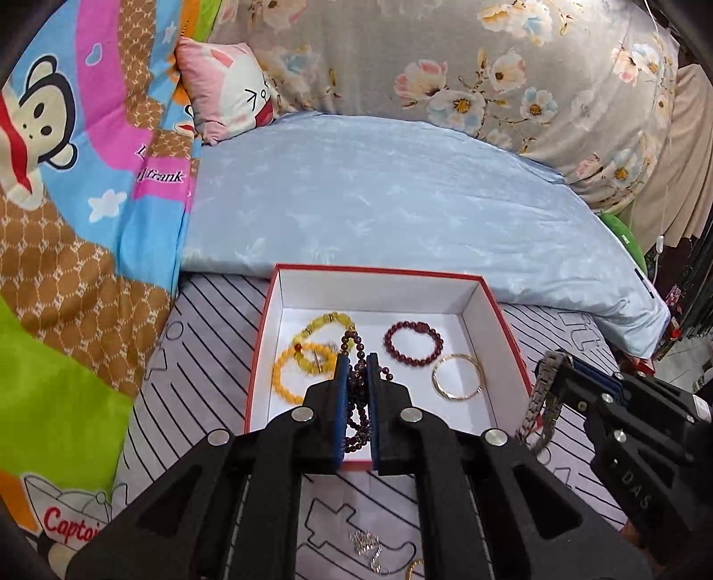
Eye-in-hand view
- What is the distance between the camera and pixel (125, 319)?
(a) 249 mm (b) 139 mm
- a
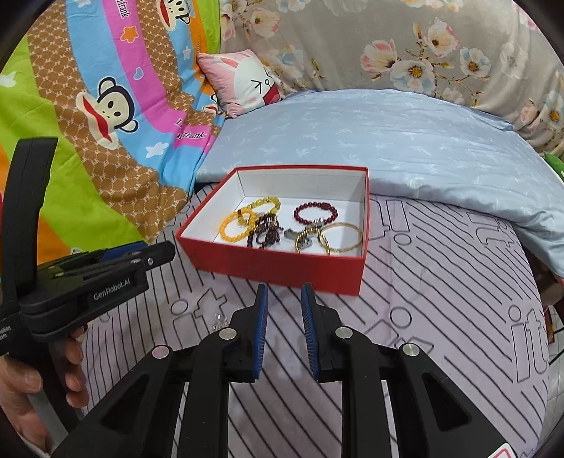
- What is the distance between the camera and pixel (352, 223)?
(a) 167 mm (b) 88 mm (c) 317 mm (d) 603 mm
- c
